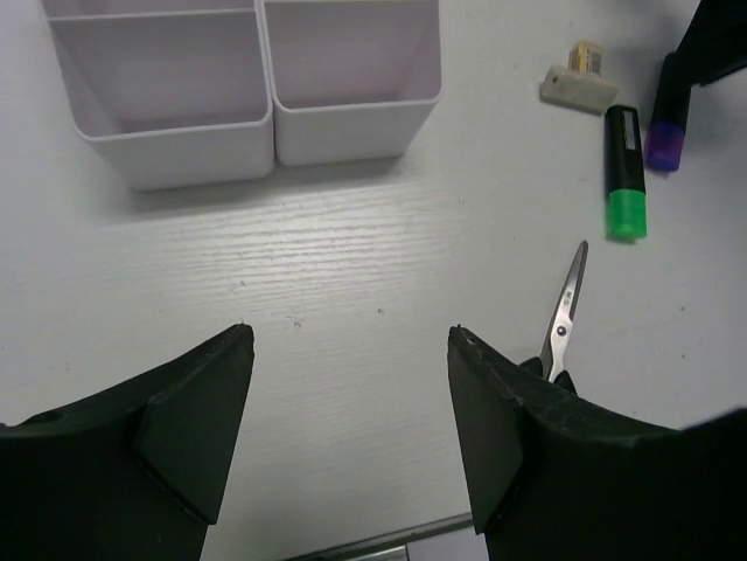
How far am I from the white plastic compartment tray at pixel (x=167, y=81), measured at the fingertips? (in cm)
About 19.7 centimeters.
Relative to my fingertips, how far to the side is the scissors blade at pixel (x=562, y=324)? (in cm)
14.1 centimeters to the right.
Relative to the TCP, is the green highlighter at pixel (x=626, y=184) off to the right? Reply YES or NO.
YES.
Along the tool's pointing axis, how far past the tip is the scissors blade at pixel (x=562, y=324)? (in cm)
About 9.9 centimeters.
How far forward of the tool tip is the green highlighter at pixel (x=626, y=184), along the tool axis? (in cm)
About 18.6 centimeters.
